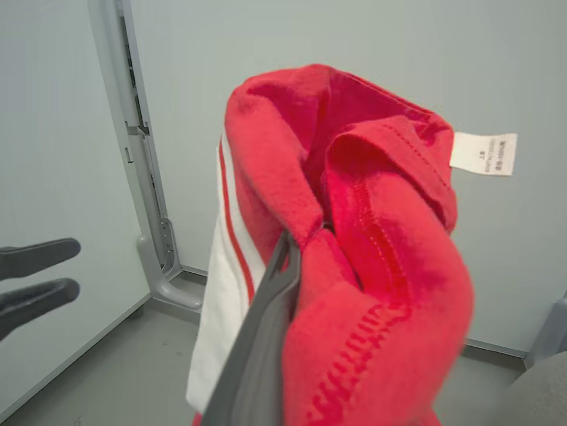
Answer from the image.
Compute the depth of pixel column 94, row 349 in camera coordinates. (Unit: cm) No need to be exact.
Estimated at 71 cm.
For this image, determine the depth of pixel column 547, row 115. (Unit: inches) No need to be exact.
It's about 17 in away.
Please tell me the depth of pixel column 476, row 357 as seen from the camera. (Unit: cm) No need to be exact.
Pixel column 476, row 357 sits about 67 cm away.
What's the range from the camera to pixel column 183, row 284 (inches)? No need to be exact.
Pixel column 183, row 284 sits about 36 in away.
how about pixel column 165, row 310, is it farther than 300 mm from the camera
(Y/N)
Y
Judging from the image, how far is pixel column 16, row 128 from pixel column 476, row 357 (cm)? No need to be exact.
My estimate is 104 cm.
